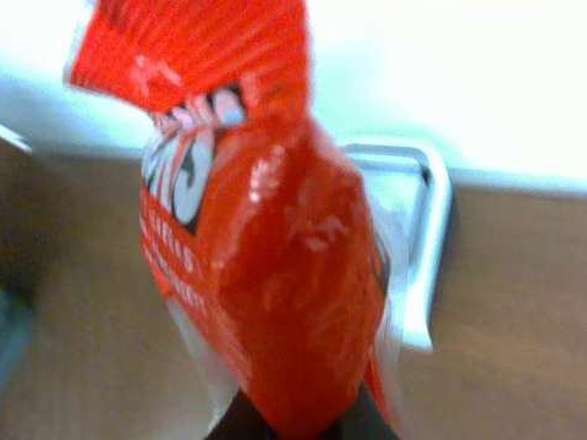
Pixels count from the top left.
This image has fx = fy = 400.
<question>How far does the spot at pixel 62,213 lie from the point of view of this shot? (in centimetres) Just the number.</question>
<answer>61.2</answer>
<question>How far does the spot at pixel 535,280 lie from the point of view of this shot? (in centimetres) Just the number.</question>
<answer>27.5</answer>
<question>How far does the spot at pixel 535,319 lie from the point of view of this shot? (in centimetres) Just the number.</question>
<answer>26.6</answer>
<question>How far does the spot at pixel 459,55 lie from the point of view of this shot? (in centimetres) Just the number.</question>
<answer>24.3</answer>
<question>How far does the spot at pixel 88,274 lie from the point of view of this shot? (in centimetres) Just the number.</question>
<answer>52.1</answer>
